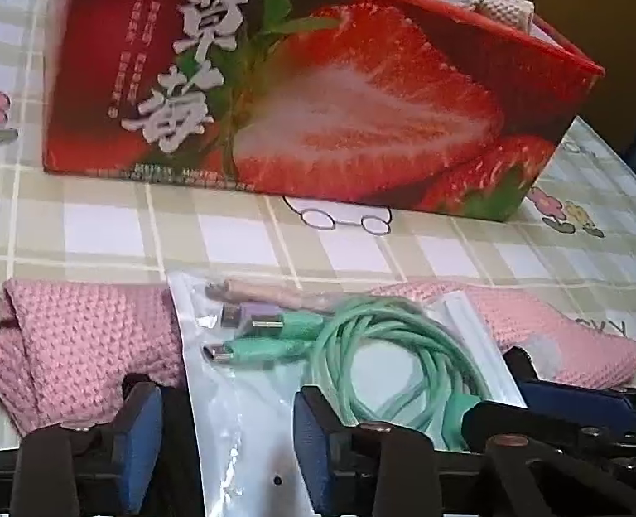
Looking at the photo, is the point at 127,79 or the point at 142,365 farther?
the point at 127,79

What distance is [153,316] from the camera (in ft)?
0.69

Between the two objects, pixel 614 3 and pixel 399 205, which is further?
pixel 614 3

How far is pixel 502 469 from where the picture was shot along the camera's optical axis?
0.297 ft

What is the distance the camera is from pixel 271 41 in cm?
26.5

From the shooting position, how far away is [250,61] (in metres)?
0.27

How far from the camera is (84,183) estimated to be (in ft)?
0.93

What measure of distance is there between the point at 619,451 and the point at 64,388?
175 mm

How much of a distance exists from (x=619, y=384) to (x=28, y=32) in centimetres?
43.9

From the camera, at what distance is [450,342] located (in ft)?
0.82

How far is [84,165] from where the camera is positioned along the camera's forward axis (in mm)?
282

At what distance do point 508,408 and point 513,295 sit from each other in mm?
146

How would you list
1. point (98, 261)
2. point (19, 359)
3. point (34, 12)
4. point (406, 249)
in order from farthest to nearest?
1. point (34, 12)
2. point (406, 249)
3. point (98, 261)
4. point (19, 359)

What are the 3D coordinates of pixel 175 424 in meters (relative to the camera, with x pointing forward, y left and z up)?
(0.180, 0.042, -0.051)

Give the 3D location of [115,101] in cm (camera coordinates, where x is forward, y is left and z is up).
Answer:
(26.2, 9.0, 7.1)

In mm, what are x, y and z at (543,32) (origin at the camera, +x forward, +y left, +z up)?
(387, -159, 152)

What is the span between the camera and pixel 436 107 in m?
0.32

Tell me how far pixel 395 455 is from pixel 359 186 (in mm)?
264

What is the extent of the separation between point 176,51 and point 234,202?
0.298 ft

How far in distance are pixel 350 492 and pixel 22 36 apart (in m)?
0.38

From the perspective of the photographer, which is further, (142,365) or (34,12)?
(34,12)

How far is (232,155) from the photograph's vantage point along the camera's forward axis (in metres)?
0.31

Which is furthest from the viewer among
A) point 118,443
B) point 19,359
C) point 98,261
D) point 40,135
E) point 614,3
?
point 614,3
